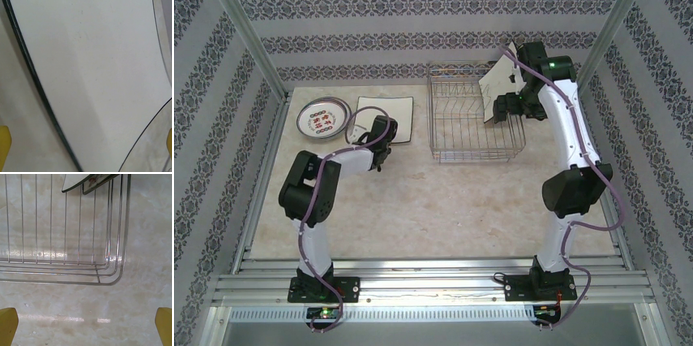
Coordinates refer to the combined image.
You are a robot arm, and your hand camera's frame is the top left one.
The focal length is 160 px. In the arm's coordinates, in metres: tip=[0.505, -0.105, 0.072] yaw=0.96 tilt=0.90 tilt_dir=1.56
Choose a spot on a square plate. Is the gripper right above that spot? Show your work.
Square plate: at (90, 52)
Where the gripper would land: (42, 118)
Gap right in the image ≈ 0.056 m
Gap up in the image ≈ 0.061 m
Image right, in the arm's axes = (cos(yaw), sin(yaw)) = (cos(0.96), sin(0.96)) = (0.574, 0.819)
Image up, in the arm's axes = (-sin(yaw), cos(yaw)) = (-0.819, 0.574)
Move = gap right * image right + gap up * image up = 0.056 * (0.574, 0.819) + 0.061 * (-0.819, 0.574) = (-0.018, 0.081) m
New position = tip + move = (0.505, -0.105) + (-0.018, 0.081) = (0.487, -0.024) m
Distance to move = sqrt((-0.018)^2 + 0.081^2) = 0.083 m
Lined up (within 0.02 m)? 0.083 >= 0.02, so no
